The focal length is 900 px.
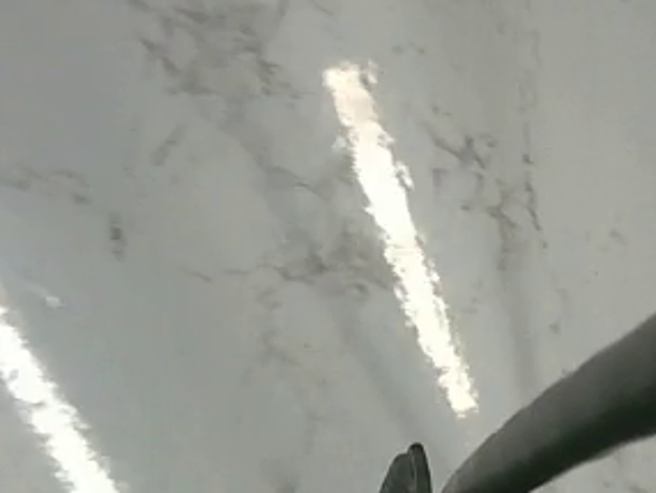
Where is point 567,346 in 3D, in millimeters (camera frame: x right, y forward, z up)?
(79, 288, -33)

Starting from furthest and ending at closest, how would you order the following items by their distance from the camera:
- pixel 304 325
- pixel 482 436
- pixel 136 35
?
pixel 482 436, pixel 304 325, pixel 136 35

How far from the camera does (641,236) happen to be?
27.7 centimetres

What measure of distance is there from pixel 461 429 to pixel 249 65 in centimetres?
13.3

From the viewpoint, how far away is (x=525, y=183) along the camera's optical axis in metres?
0.27

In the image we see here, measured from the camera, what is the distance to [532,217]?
0.889ft

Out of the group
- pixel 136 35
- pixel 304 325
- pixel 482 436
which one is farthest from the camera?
pixel 482 436

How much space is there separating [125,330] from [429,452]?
0.343 ft

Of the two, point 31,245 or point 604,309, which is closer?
point 31,245

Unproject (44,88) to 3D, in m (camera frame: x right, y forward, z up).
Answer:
(-0.070, 0.244, 0.039)

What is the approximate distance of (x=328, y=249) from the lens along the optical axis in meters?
0.27

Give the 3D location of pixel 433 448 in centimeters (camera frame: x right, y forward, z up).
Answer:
(3.5, 29.5, -6.7)

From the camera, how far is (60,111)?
247 mm

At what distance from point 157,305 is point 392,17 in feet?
0.34

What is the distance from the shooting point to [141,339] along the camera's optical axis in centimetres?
27.0

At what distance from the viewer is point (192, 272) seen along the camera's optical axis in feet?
0.87

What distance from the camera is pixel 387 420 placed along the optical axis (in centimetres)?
28.9

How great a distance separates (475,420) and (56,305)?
13.3cm

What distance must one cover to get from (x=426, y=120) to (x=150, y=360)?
0.349 ft

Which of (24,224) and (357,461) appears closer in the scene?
(24,224)

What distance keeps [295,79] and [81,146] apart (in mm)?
58

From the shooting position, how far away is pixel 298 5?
24.4 cm

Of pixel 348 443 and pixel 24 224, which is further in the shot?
pixel 348 443
